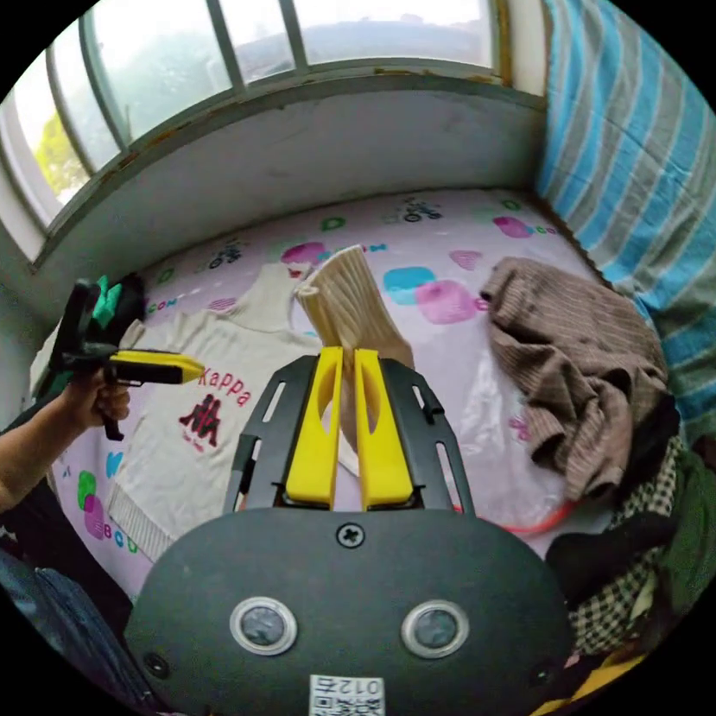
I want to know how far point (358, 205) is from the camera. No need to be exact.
702 millimetres
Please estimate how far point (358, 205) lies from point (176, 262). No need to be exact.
708 millimetres
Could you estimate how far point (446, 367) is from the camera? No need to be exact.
407 millimetres
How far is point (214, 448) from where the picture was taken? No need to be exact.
378 millimetres
